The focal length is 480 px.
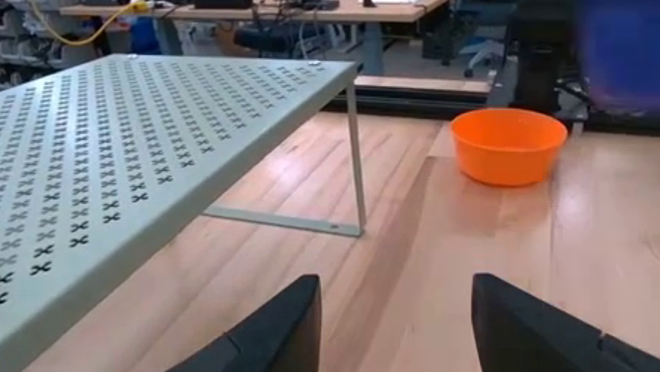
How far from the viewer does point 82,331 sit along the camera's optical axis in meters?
0.355

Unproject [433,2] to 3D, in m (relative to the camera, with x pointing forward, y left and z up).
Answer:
(2.087, -0.446, 0.783)

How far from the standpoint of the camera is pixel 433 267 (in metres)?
0.387

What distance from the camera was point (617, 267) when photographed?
1.198 ft

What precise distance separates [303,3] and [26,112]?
2.024 m

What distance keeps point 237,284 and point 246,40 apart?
228.8 cm

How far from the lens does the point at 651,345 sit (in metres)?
0.293

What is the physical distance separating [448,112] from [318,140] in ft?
0.610

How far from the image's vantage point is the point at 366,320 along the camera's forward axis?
1.113ft

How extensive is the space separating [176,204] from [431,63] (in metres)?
2.815

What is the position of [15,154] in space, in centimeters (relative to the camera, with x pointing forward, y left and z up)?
(25.9, 16.3, 1.6)

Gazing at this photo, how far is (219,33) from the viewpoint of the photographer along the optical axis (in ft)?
9.093

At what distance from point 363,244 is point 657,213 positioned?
0.903 feet

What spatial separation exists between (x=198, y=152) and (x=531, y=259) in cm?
28.2

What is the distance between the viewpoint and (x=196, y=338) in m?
0.338

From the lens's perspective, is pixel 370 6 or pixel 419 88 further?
pixel 370 6

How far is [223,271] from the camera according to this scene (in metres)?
0.406

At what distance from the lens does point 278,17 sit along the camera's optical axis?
2.122 m

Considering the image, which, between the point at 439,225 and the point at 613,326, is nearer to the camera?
the point at 613,326

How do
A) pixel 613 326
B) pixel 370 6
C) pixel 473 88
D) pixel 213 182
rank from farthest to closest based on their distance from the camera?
pixel 370 6, pixel 473 88, pixel 613 326, pixel 213 182

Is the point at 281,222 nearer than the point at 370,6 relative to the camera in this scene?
Yes

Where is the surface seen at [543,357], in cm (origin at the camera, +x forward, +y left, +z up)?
(7.0, -3.3, -2.6)

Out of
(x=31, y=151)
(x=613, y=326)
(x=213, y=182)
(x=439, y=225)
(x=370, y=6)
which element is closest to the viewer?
(x=213, y=182)
